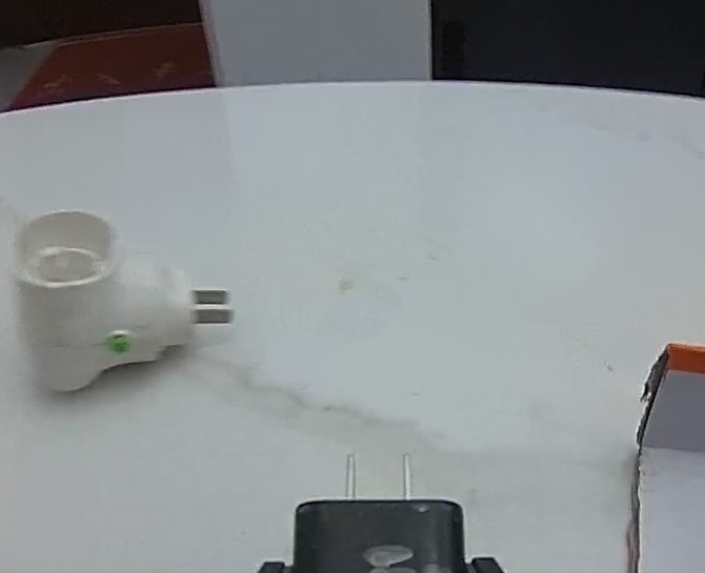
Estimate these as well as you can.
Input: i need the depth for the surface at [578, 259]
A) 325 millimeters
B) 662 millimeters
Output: A
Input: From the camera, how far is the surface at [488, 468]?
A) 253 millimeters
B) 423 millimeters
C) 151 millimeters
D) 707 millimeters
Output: A
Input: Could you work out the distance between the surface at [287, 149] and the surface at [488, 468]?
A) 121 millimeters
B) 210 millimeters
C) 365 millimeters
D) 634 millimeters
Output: B
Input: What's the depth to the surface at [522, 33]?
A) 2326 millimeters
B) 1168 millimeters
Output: B
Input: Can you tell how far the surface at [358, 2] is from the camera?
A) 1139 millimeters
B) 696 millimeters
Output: A
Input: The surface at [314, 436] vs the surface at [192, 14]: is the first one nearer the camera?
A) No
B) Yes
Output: B
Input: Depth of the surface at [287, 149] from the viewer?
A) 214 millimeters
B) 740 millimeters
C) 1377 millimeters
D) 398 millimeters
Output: D
